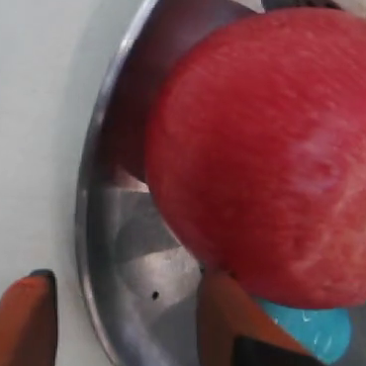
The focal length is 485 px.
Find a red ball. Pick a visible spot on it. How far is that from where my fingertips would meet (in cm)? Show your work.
Where the fingertips would meet: at (132, 305), depth ≈ 12.0 cm
Red ball: at (296, 149), depth ≈ 10.6 cm
Ahead = object depth − fingertip depth = 10.6 − 12.0 = -1.4 cm
Right of the fingertips ≈ 3.5 cm
Down from the fingertips ≈ -3.8 cm
Total distance = √(ahead² + right² + down²) = √((-1.4)² + 3.5² + (-3.8)²) = 5.4 cm
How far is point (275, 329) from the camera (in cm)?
8.9
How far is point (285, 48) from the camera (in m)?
0.11
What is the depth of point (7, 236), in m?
0.16
